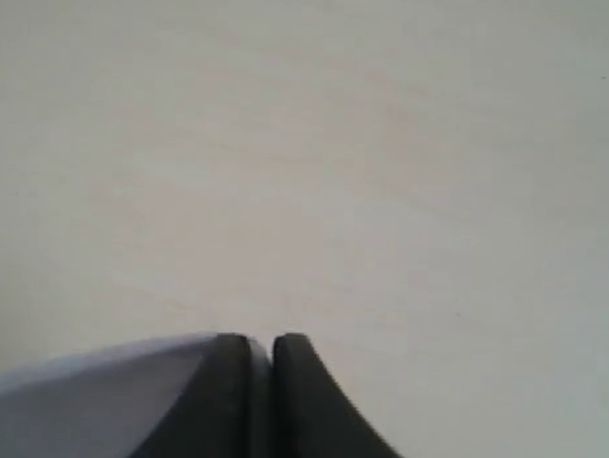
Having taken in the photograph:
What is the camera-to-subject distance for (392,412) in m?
0.203

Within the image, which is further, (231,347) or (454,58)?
(454,58)

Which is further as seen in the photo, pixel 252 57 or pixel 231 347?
pixel 252 57

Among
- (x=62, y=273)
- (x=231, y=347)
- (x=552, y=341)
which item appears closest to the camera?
(x=231, y=347)

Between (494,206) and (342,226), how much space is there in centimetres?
6.1

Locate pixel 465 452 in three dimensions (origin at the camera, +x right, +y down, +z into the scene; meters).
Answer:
(0.048, 0.067, 0.204)

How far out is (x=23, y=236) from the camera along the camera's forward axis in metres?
0.201

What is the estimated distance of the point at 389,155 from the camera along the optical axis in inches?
9.75

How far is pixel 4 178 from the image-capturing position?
0.683ft

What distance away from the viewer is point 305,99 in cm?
25.1

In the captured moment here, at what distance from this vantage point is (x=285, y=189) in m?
0.231

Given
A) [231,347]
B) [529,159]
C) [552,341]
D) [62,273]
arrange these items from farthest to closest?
[529,159] → [552,341] → [62,273] → [231,347]

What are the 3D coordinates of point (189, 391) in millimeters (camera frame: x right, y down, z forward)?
(-17, 23, 94)

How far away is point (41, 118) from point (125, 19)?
5.6cm

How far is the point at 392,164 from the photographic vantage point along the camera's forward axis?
0.246 meters

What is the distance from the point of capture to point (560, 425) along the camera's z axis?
8.45 inches

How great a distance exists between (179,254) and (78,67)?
84 millimetres

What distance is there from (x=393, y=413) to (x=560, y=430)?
5.4cm

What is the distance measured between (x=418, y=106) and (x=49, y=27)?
14.6 centimetres

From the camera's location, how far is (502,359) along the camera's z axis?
0.723 feet

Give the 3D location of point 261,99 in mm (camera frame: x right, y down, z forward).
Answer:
(-16, -49, 246)

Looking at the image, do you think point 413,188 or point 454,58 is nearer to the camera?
point 413,188

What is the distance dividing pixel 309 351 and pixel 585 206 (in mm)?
183
